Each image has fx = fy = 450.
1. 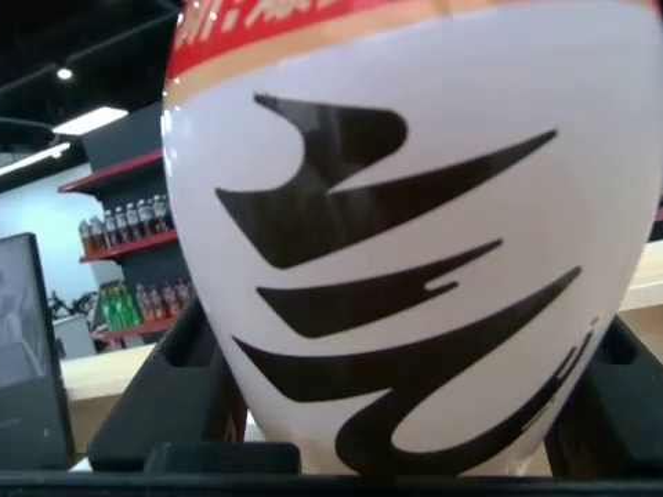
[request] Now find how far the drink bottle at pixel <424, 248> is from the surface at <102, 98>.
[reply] about 395.7 centimetres
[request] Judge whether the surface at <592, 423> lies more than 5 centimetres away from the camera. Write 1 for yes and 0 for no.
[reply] 1
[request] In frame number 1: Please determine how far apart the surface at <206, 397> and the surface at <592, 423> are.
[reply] about 6.3 centimetres
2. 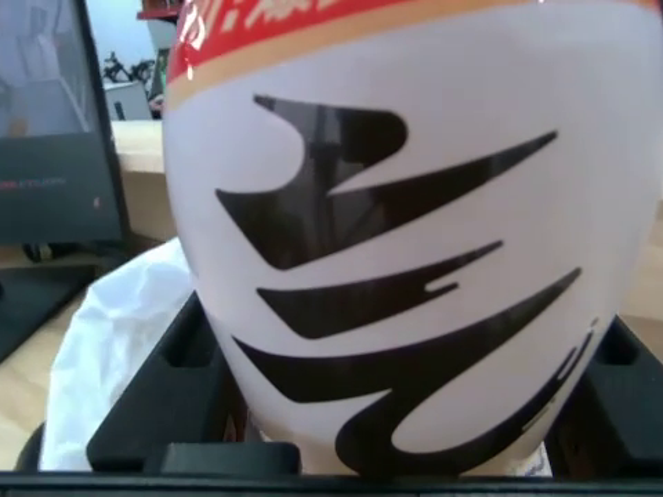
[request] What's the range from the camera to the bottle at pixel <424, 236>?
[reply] about 5.4 centimetres
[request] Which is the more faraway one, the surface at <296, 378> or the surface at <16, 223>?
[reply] the surface at <16, 223>
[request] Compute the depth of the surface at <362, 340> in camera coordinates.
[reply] about 6.0 centimetres
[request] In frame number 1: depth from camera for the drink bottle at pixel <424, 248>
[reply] about 5.3 centimetres
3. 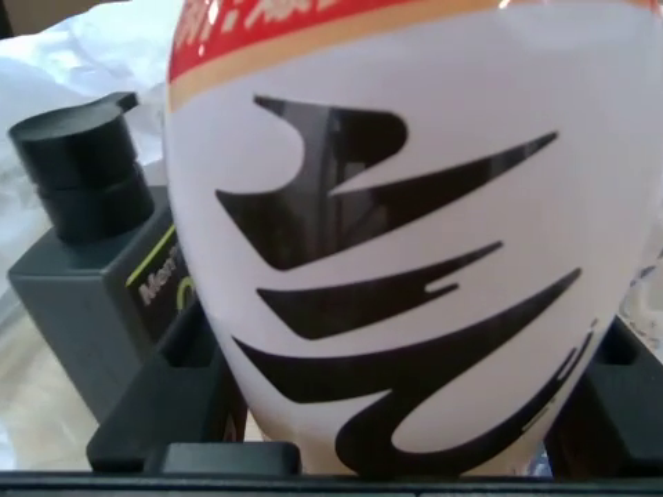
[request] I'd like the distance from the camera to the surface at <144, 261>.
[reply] about 15.6 centimetres
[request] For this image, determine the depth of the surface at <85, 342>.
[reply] about 14.6 centimetres
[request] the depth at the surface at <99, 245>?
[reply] about 14.9 centimetres
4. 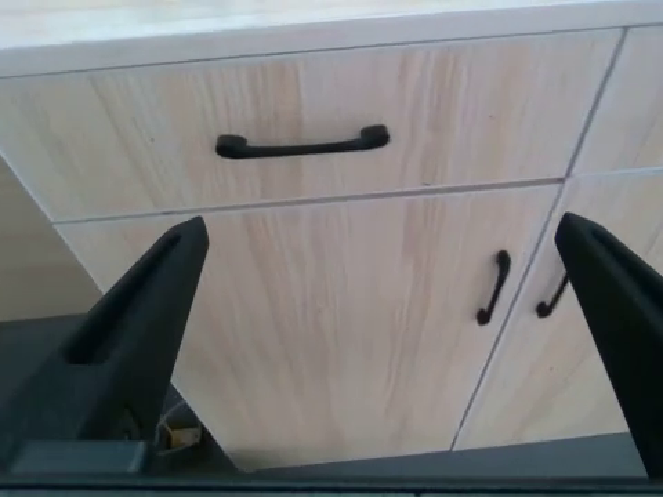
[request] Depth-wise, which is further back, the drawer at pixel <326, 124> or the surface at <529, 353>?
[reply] the surface at <529, 353>
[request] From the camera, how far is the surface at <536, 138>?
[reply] about 36.3 centimetres
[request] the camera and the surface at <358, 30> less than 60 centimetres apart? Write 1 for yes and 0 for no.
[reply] 1
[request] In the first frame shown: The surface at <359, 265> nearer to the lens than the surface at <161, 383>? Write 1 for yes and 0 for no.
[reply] 1
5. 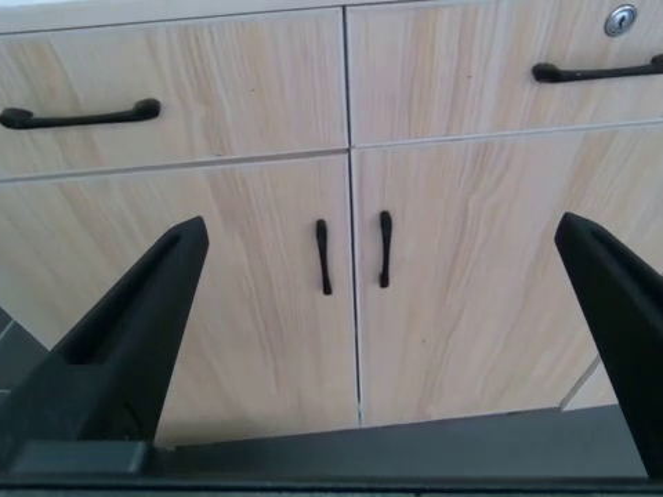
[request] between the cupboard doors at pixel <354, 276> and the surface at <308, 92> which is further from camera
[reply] the cupboard doors at pixel <354, 276>
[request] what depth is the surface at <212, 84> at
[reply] about 37.5 centimetres
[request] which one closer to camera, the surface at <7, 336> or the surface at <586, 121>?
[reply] the surface at <586, 121>
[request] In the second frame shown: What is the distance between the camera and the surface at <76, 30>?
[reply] about 40.7 centimetres
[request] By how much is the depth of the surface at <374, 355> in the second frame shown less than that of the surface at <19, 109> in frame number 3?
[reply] 13.1 centimetres
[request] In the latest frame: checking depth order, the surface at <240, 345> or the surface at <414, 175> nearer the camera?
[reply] the surface at <414, 175>
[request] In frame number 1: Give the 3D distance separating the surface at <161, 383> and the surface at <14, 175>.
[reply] about 440.1 centimetres
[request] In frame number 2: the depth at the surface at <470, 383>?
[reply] about 6.3 centimetres
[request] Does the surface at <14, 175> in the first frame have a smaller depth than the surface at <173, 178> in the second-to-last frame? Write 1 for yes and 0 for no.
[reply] 0
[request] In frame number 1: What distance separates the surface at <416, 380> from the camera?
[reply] about 6.1 centimetres
